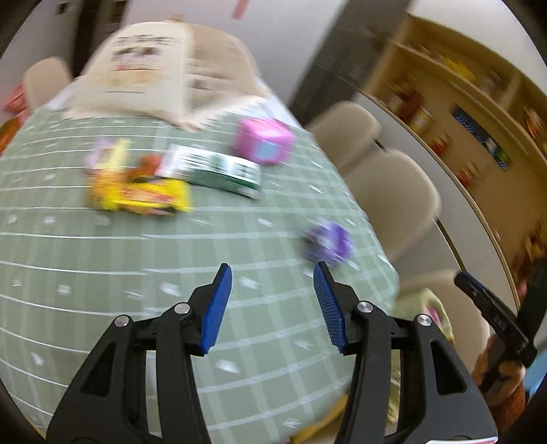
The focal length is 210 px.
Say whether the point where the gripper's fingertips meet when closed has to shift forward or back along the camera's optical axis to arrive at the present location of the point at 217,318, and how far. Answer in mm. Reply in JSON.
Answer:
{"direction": "back", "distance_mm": 47}

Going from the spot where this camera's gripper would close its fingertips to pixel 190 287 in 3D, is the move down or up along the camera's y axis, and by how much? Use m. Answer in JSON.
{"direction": "down", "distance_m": 0.046}

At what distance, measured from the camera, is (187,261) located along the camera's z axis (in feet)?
0.79

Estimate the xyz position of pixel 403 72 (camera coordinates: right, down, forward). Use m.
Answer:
(0.930, -1.021, 0.993)

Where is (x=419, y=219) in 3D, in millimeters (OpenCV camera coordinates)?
(544, 7, 629)

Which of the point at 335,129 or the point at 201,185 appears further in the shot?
the point at 335,129

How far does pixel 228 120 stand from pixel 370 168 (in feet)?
2.06

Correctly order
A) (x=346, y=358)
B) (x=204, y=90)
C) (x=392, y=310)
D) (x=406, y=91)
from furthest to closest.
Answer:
(x=406, y=91)
(x=204, y=90)
(x=392, y=310)
(x=346, y=358)

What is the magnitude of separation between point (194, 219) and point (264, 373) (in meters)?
0.22

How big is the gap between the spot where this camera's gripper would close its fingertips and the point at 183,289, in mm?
140

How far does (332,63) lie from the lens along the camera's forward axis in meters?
1.36

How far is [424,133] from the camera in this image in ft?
3.30

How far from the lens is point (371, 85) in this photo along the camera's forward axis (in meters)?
1.09

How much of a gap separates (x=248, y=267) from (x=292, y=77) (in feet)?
6.84

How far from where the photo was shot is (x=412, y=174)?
26.86 inches

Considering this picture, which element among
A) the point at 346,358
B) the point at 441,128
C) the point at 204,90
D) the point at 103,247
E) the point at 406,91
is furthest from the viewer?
the point at 406,91

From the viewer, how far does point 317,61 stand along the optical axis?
4.948 ft

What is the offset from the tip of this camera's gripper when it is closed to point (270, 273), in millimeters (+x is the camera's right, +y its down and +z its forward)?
(-1, 40, 146)

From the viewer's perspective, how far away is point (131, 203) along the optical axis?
0.731 feet

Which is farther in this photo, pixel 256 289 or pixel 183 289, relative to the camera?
pixel 256 289

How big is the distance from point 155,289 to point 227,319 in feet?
0.29

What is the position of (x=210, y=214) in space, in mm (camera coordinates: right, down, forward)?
(-89, -4, 298)

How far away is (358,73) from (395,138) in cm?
61.8

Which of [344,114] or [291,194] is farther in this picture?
[344,114]

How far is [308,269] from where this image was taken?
0.30 metres

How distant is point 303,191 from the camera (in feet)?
1.39

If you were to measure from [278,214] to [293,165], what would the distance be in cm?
17.0
